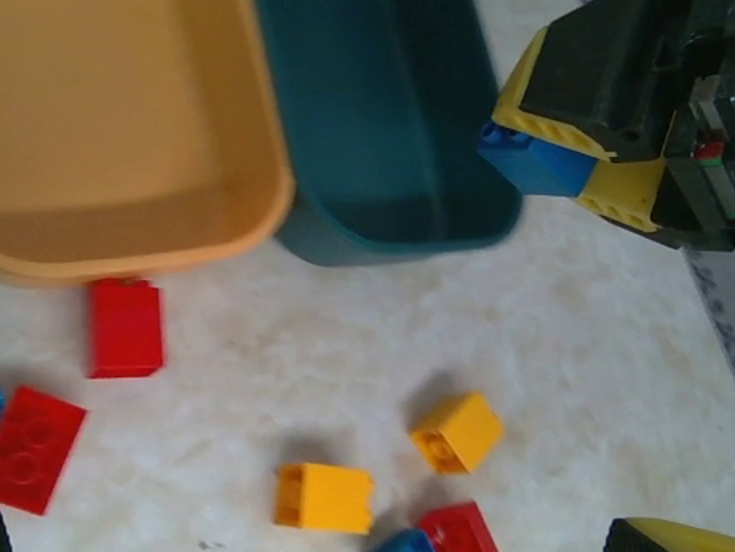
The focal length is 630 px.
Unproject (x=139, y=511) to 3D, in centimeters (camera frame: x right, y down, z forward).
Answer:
(-10.9, 11.2, 28.5)

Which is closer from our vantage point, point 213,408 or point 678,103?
point 678,103

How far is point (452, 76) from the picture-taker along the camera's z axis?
0.437 m

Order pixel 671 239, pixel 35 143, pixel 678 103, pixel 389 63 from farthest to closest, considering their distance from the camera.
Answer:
1. pixel 389 63
2. pixel 35 143
3. pixel 671 239
4. pixel 678 103

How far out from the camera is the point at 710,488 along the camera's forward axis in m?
0.521

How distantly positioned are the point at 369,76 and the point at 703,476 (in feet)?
1.339

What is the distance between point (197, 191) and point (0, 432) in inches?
6.39

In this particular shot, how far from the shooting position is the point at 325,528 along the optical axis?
30.1 centimetres

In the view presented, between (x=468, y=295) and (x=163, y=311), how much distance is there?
8.34 inches

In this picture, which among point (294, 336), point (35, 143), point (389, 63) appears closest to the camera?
point (35, 143)

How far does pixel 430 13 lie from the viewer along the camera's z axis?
0.450 m

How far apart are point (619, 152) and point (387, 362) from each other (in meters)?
0.198

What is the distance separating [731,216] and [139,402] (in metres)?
0.262

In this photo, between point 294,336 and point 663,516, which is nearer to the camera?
point 294,336

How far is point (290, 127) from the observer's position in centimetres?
31.4

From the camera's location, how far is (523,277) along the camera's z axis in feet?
1.555

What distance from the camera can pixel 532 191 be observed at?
297 millimetres

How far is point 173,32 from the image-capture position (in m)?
0.365

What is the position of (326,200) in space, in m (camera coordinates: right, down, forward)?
(-0.026, -0.046, 0.391)

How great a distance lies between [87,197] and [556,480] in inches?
13.72

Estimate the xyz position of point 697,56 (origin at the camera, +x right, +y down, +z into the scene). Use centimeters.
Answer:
(10.1, -6.7, 20.8)

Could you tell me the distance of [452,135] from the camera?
439mm
